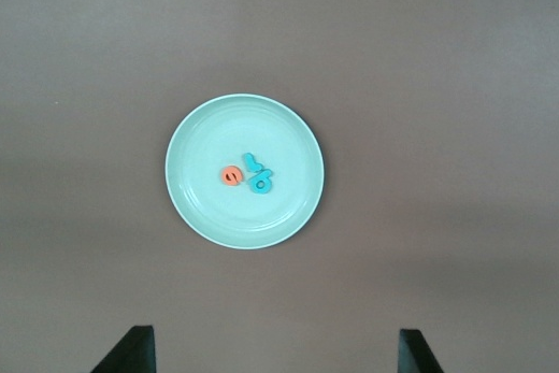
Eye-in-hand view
tip-to-smooth round green plate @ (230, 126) offset - left: 8.3 cm; up: 9.3 cm; forward: 37.5 cm
